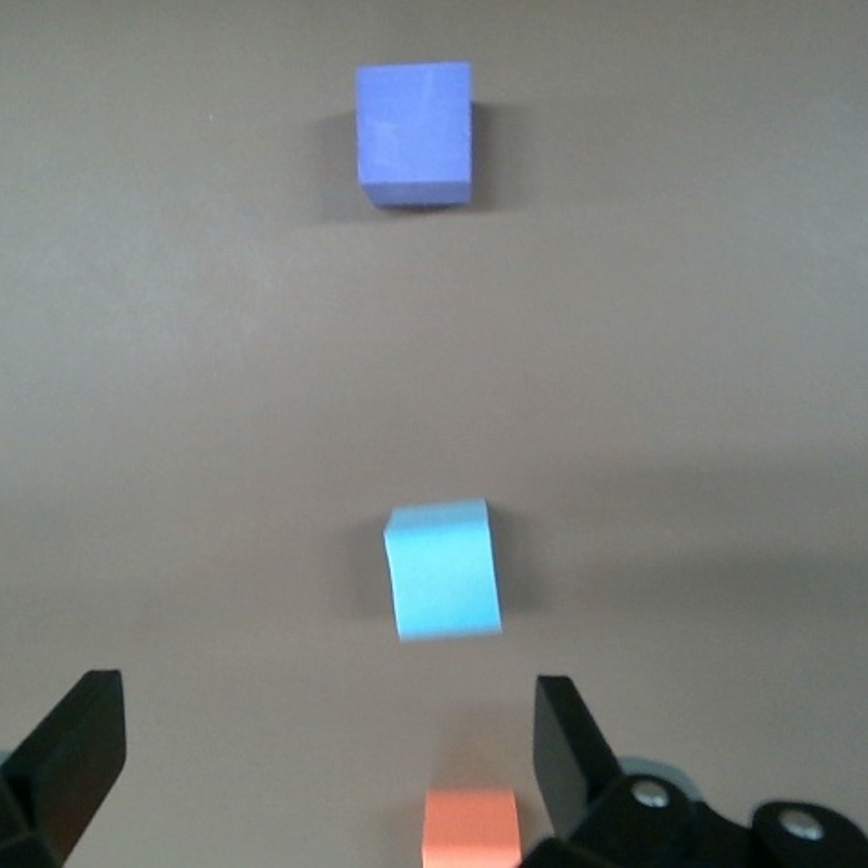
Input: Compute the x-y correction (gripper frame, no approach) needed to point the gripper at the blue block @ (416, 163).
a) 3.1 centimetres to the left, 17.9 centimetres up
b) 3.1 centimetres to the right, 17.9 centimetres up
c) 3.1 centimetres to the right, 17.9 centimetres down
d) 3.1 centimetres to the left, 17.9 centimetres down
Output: b
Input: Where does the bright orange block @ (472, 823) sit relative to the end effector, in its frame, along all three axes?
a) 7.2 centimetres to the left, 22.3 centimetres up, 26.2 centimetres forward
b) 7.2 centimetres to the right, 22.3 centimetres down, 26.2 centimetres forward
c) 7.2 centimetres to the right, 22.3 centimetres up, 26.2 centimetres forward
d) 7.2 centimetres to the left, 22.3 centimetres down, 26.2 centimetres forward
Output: b
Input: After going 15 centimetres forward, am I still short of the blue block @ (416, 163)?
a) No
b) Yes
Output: b
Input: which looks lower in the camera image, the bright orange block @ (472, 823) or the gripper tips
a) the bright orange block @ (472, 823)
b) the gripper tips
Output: a
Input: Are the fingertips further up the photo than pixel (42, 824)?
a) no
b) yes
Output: b
